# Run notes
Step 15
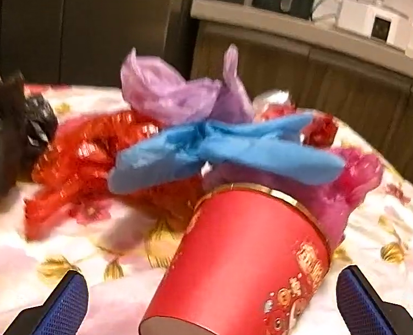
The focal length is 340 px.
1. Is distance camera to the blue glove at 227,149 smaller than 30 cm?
yes
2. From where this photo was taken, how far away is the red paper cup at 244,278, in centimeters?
~12.3 cm
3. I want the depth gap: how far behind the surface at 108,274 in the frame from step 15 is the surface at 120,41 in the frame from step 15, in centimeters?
~68.2 cm
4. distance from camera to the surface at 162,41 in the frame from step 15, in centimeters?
~82.3 cm
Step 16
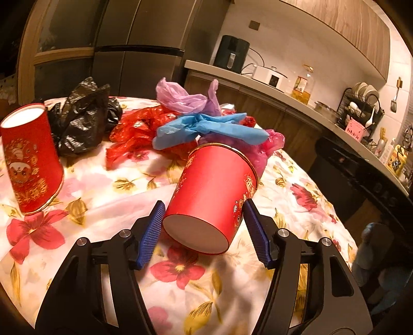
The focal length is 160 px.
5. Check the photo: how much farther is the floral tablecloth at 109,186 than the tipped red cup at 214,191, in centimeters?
~3.9 cm
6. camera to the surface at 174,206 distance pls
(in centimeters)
~10.0 cm
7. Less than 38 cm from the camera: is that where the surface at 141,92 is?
no
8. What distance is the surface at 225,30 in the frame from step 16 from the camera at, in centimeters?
~102.1 cm
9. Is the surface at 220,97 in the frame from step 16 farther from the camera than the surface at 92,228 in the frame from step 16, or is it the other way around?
the surface at 220,97 in the frame from step 16
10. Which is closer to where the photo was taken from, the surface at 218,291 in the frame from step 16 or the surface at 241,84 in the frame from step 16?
the surface at 218,291 in the frame from step 16
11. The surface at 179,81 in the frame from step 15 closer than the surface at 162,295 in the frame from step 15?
no
